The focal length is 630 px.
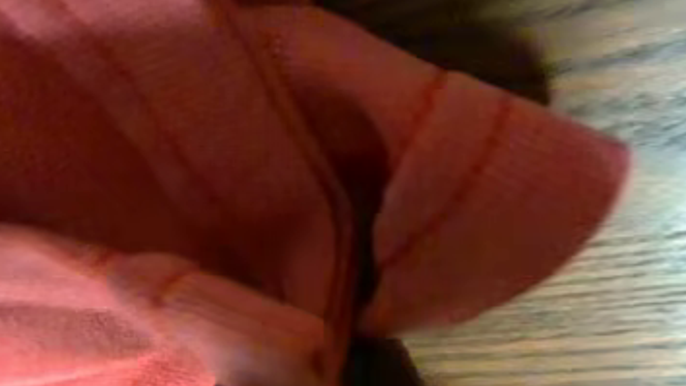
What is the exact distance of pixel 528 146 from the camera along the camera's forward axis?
0.07m

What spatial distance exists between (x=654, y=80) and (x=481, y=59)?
0.02 metres

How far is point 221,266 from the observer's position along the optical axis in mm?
90

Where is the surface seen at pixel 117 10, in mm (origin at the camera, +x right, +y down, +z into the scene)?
(-27, -22, 75)

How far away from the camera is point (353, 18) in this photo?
0.244 ft

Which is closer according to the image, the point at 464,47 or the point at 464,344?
the point at 464,47

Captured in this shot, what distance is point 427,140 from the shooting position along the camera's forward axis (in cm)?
7.4

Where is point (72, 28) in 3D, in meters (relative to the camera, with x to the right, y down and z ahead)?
(-0.034, -0.021, 0.077)

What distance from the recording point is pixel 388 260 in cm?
8.2

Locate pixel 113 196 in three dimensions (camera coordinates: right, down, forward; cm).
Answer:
(-3.3, 0.1, 8.8)

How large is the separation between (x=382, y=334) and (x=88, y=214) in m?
0.04

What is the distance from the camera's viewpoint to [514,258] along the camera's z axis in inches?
3.16

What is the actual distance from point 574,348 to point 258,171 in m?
0.05

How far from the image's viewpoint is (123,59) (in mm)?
78

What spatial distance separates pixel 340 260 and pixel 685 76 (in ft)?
0.15

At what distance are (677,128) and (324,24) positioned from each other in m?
0.04

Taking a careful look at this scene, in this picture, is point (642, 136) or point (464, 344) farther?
point (464, 344)

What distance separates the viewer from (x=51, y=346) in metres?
0.10

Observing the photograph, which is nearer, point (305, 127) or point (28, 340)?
point (305, 127)

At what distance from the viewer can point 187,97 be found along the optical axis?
0.258 feet
